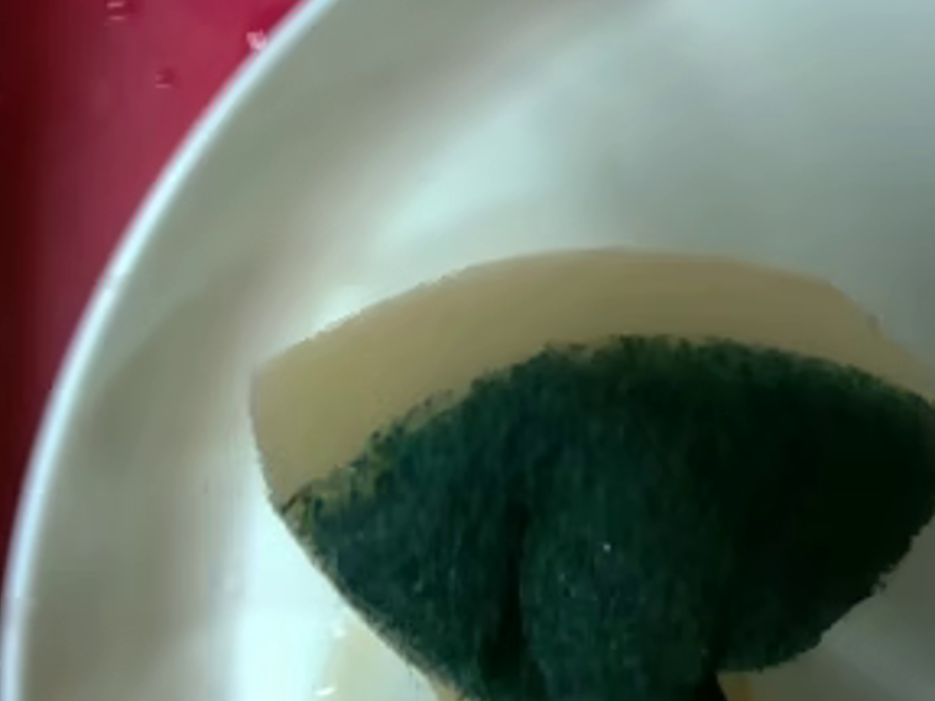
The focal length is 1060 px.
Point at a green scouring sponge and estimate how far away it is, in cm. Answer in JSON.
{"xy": [605, 446], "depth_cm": 7.7}
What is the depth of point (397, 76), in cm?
9.9
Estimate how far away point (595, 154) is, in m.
0.11
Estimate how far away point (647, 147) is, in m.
0.11
